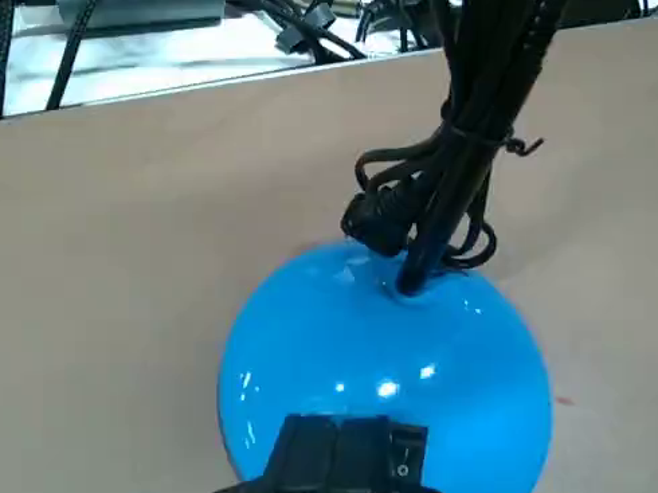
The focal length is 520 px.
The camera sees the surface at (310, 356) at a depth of 21 centimetres.
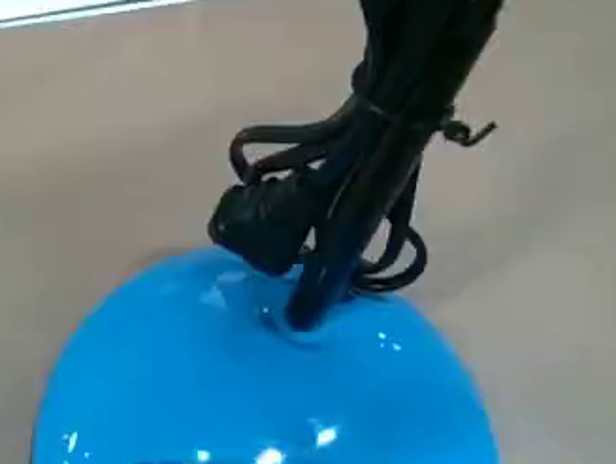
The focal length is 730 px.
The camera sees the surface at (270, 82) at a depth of 31 centimetres.
